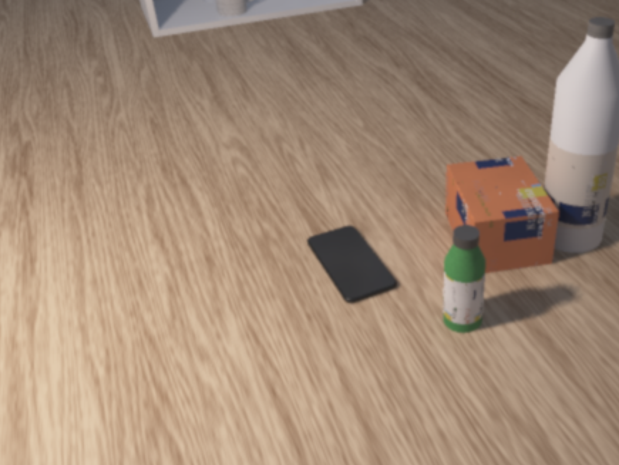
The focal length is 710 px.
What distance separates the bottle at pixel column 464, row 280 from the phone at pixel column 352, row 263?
approx 20.2 centimeters
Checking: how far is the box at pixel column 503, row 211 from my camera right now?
Roughly 87.9 centimeters from the viewpoint.
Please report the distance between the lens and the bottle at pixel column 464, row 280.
The bottle at pixel column 464, row 280 sits about 78.6 centimeters away.
